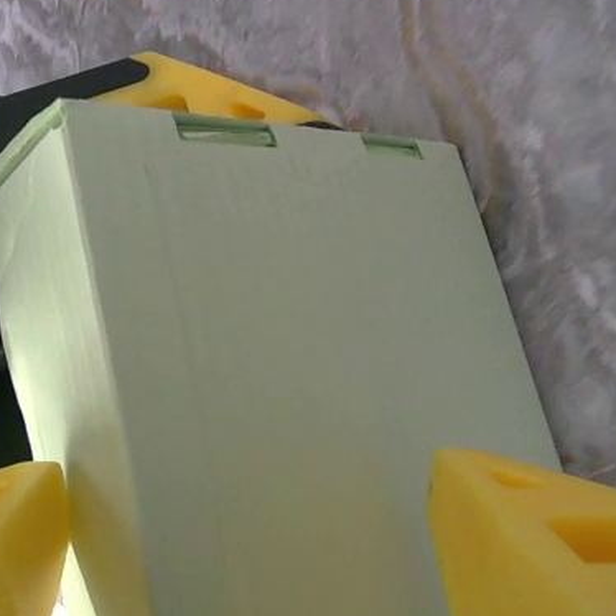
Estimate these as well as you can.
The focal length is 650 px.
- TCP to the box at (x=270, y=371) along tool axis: 0.008 meters
